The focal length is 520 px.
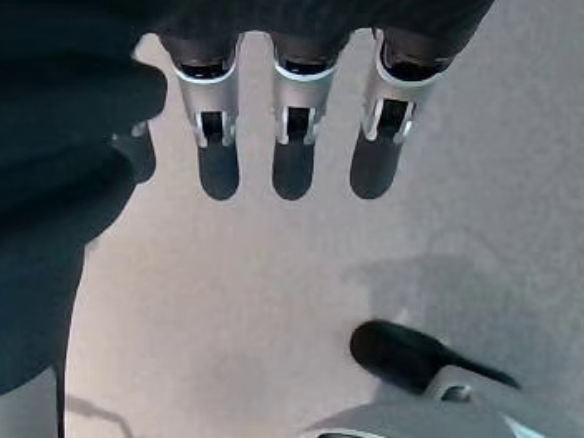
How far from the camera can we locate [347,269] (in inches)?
25.93

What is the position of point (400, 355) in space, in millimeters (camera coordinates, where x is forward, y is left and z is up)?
(599, -124, -157)

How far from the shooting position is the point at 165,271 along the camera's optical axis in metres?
0.720

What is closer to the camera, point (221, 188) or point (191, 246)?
point (221, 188)

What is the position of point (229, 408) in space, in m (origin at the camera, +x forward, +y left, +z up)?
(0.672, 0.083, -0.255)

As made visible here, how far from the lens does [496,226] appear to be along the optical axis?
2.048 feet

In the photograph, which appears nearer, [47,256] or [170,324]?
[47,256]

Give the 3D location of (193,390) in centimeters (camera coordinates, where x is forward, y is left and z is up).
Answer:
(68.7, 13.6, -23.5)

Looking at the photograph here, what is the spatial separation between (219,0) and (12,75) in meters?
0.040

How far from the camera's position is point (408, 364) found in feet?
1.939

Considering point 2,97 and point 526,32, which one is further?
point 526,32

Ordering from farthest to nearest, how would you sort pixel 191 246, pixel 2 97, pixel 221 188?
pixel 191 246 > pixel 221 188 > pixel 2 97

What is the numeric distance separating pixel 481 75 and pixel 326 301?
12.23 inches

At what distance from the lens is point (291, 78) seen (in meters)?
0.172

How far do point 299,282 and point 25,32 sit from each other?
621mm

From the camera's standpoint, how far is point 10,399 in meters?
0.083

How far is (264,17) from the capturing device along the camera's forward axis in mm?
96

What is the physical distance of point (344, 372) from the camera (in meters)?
0.644

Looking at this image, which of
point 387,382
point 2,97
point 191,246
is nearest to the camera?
point 2,97

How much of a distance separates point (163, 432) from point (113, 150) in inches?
27.49

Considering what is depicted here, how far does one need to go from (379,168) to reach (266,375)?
1.721ft

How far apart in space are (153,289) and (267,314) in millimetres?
173

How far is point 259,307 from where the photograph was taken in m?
0.680
